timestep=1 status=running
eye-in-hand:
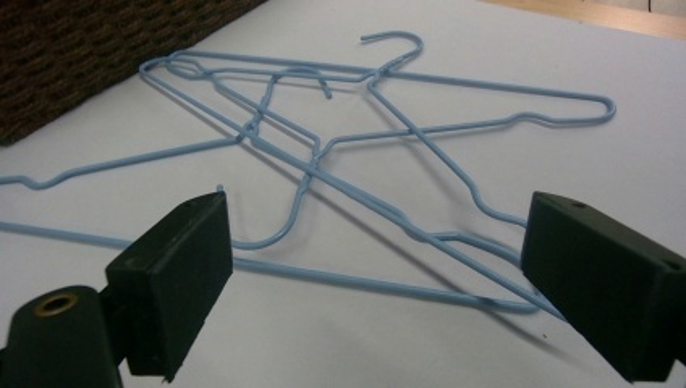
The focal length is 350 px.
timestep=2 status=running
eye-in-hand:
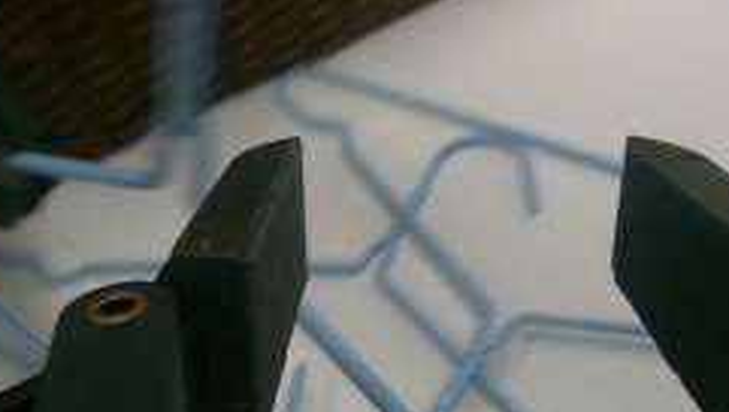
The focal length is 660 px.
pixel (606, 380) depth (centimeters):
24
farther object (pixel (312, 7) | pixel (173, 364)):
pixel (312, 7)
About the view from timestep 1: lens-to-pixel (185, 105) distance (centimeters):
30
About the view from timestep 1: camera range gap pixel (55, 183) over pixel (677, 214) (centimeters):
5
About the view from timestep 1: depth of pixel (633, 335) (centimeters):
7
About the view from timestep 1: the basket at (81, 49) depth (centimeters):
29
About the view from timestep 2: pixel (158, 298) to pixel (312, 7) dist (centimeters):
34
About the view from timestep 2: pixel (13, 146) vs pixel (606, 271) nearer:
pixel (13, 146)
